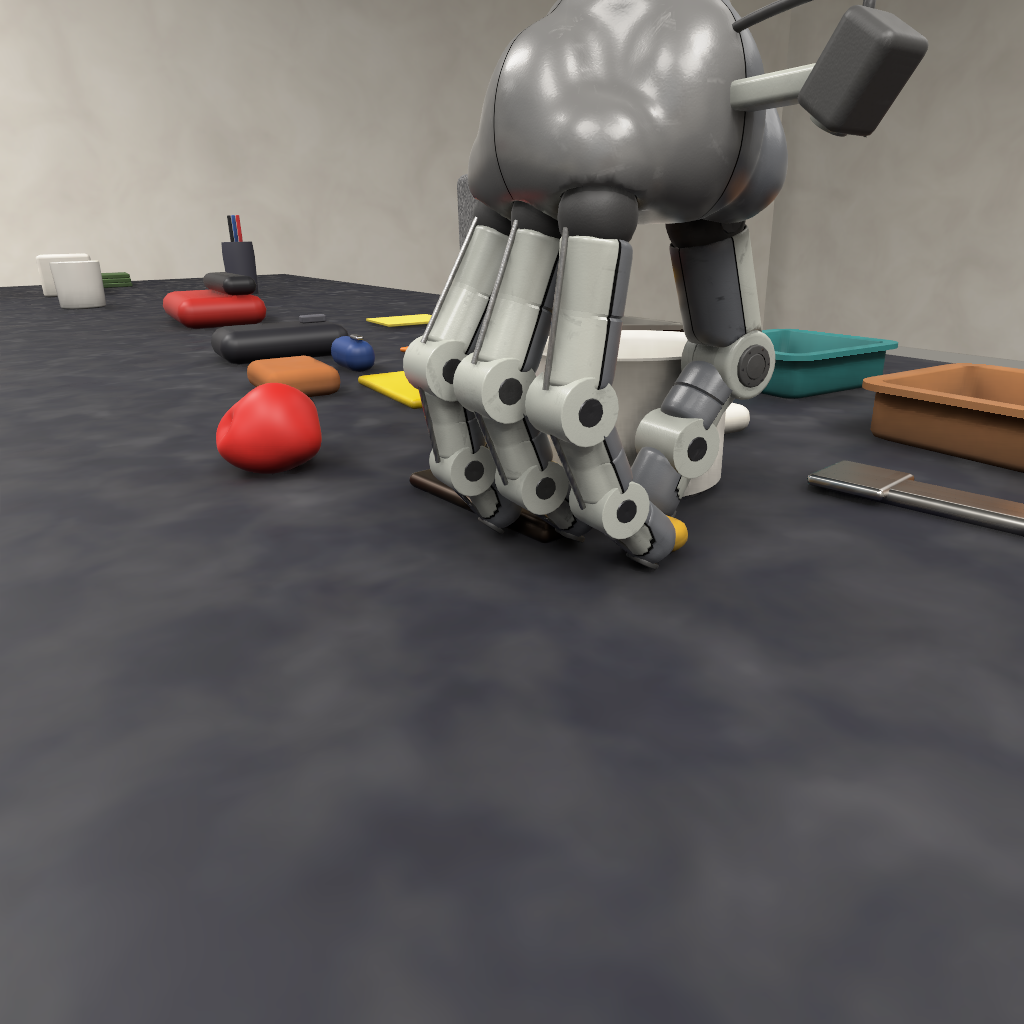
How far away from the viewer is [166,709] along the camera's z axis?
213 millimetres

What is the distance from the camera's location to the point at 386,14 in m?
4.232

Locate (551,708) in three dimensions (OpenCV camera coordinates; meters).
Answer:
(0.011, 0.055, 0.209)

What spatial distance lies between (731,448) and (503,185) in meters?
0.249

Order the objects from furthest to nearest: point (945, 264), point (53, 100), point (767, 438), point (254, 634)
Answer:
1. point (945, 264)
2. point (53, 100)
3. point (767, 438)
4. point (254, 634)

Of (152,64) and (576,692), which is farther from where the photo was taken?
(152,64)

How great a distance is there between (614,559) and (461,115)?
16.262 ft

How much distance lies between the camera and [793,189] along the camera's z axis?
618.6 cm

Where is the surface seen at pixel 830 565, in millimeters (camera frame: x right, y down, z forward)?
(124, 21, 293)

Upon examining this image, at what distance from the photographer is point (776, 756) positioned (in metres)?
0.188

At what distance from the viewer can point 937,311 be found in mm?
5338

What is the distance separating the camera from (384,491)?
15.37 inches

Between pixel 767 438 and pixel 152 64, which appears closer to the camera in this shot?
pixel 767 438

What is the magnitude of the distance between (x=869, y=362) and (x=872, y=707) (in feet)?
1.529

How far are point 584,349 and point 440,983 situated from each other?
0.177 m

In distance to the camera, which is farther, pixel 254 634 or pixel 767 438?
pixel 767 438

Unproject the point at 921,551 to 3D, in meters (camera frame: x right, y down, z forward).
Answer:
(0.165, 0.016, 0.303)

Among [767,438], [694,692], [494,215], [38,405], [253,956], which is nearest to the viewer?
[253,956]

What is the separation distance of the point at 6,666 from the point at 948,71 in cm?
636.1

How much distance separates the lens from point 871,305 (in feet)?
18.942

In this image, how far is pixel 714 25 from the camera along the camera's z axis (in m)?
0.223

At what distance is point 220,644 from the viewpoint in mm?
247

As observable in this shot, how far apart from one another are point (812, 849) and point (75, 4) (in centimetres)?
471.8
